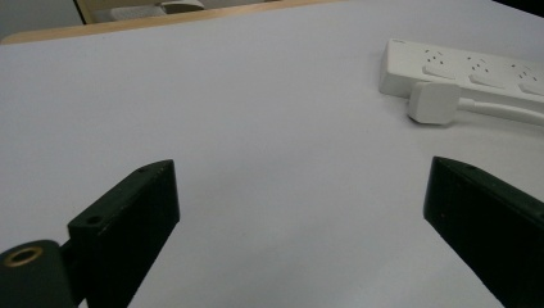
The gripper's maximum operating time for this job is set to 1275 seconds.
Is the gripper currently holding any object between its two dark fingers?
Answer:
No, it is empty.
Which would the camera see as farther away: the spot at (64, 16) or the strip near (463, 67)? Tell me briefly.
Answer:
Probably the spot at (64, 16).
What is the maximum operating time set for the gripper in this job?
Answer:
The maximum operating time is set to 1275 seconds.
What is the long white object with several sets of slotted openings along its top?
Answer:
A power strip.
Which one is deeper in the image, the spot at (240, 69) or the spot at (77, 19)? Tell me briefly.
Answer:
The more distant is the spot at (77, 19).
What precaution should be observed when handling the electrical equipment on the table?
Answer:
Keep it dry.
